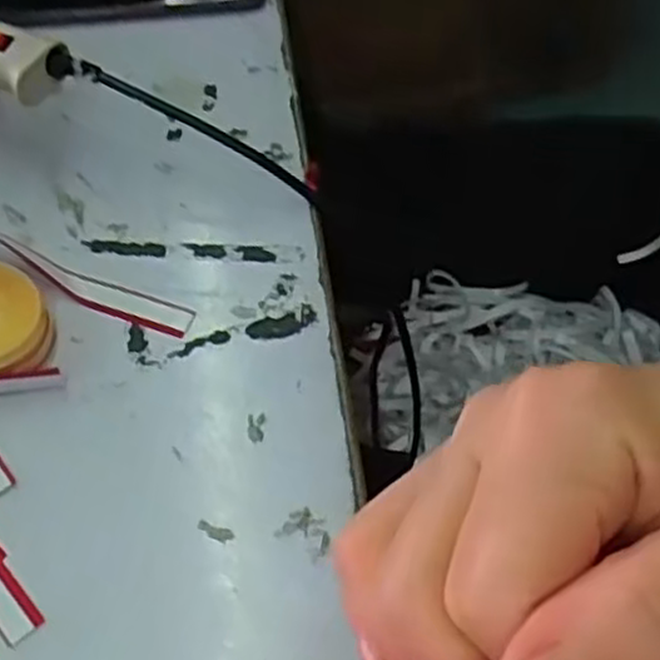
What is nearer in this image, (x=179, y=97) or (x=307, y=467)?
(x=307, y=467)

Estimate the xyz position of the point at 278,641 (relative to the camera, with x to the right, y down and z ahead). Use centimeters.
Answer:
(-1.9, 11.4, 31.0)

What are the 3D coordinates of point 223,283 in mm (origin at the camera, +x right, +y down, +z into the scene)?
(-49, -21, 401)

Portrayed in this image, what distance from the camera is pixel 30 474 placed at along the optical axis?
1.150ft

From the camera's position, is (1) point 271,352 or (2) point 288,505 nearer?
(2) point 288,505

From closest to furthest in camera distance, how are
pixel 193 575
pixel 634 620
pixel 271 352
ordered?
pixel 634 620 → pixel 193 575 → pixel 271 352

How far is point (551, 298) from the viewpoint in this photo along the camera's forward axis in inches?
37.62

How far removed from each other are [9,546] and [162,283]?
136mm

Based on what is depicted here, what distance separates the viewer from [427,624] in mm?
149

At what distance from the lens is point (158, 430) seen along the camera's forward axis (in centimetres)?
36.1

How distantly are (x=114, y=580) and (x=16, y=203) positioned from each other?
208 millimetres

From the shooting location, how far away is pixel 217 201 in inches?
16.86

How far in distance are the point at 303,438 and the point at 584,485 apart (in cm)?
22.3

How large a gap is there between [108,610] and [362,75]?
636 millimetres

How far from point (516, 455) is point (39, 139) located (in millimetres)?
384

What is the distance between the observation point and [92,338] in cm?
38.8

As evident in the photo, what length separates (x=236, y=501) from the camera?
34.2cm

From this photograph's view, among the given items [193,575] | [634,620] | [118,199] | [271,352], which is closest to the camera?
[634,620]

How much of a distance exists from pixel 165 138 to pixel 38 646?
10.36 inches

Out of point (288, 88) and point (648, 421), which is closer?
point (648, 421)

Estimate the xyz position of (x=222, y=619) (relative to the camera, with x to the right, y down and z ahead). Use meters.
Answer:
(-0.040, 0.107, 0.315)

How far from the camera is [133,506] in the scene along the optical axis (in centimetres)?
34.1

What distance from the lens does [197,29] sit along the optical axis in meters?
0.50
